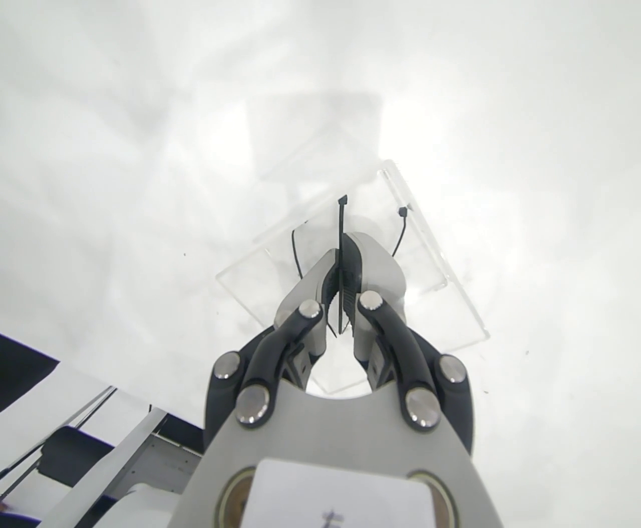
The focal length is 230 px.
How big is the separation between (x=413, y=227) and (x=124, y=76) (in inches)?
6.67

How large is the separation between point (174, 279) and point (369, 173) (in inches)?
5.98

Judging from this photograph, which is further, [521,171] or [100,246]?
[100,246]

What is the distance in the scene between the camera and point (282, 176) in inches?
4.87

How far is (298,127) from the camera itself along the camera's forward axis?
0.374 ft

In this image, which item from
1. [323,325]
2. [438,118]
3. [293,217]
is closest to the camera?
[323,325]

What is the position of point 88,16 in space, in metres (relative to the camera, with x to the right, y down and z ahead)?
(-0.119, -0.109, 0.103)

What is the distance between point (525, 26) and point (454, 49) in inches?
1.14

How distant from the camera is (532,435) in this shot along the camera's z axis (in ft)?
0.62

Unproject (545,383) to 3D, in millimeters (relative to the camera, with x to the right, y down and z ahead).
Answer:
(153, 102, 166)

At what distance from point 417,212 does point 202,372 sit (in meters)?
0.22

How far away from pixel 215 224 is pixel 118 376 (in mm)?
203

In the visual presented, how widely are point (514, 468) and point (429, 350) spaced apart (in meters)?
0.26

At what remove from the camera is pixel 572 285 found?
0.14 m

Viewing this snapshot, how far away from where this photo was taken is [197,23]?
101mm

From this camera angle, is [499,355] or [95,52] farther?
[499,355]

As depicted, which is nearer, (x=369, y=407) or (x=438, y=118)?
(x=369, y=407)

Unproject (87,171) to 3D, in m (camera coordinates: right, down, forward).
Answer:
(-0.149, -0.045, 0.132)

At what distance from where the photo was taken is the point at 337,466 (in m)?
0.05

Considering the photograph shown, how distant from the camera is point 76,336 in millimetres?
192

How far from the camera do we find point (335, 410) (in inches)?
2.31

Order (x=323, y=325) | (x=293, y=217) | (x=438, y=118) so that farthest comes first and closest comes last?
1. (x=293, y=217)
2. (x=438, y=118)
3. (x=323, y=325)

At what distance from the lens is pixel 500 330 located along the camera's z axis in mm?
151
